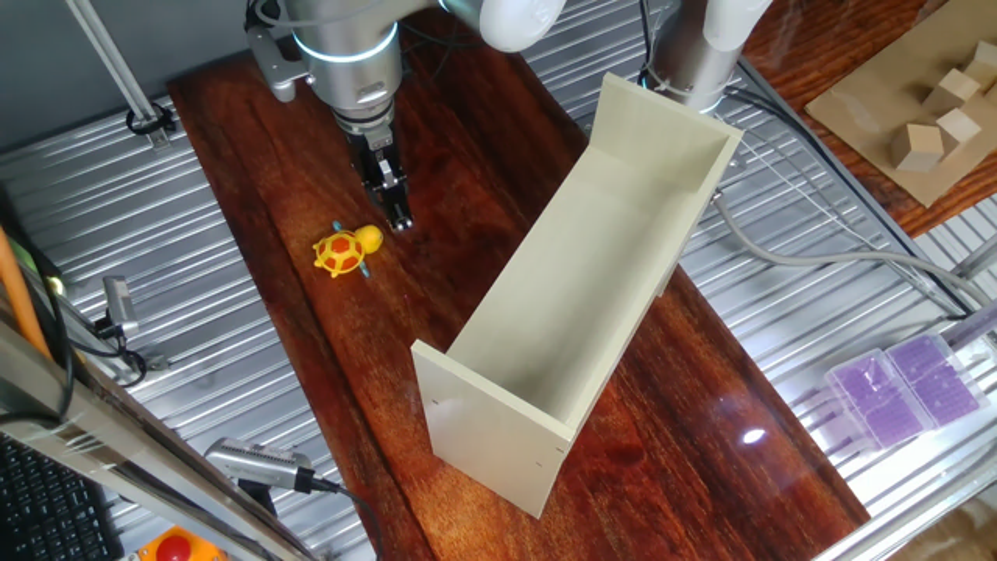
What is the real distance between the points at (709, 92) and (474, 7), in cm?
53.0
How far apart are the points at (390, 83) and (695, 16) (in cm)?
43.4
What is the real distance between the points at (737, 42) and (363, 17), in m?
0.55
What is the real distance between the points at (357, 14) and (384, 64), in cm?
7.6
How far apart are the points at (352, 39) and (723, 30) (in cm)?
50.8
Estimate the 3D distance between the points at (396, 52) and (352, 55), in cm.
6.2
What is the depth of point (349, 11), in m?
0.63
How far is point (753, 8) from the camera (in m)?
0.91
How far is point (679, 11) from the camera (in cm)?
95.4
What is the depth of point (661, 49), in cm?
101.5
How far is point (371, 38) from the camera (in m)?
0.67
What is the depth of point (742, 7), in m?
0.89
